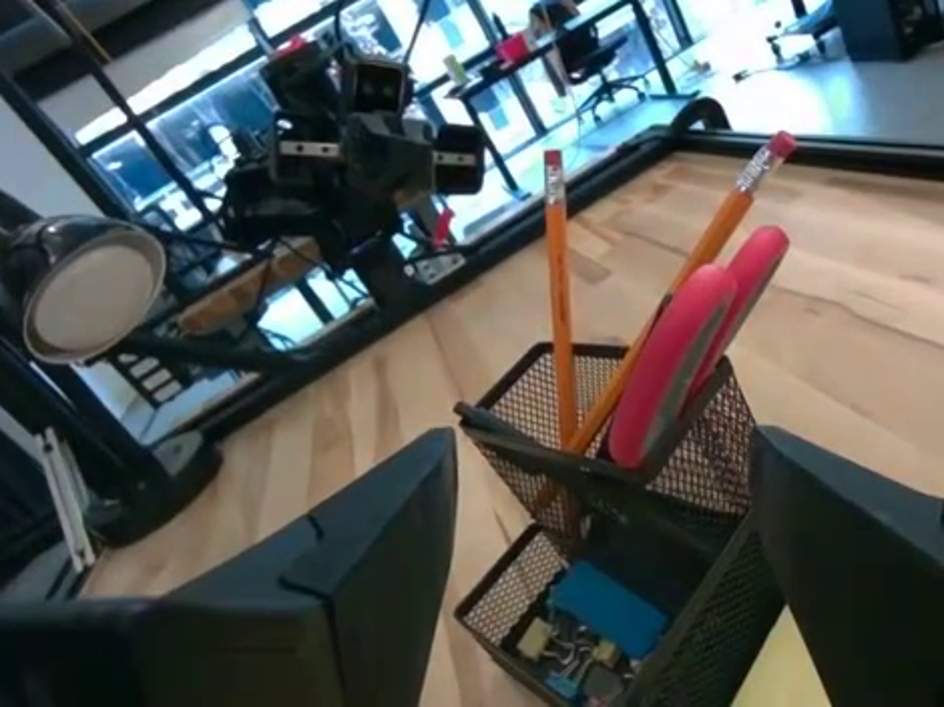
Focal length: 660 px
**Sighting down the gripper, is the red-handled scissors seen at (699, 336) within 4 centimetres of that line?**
yes

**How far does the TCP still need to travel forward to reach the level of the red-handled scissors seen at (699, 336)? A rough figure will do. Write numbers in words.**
seven centimetres

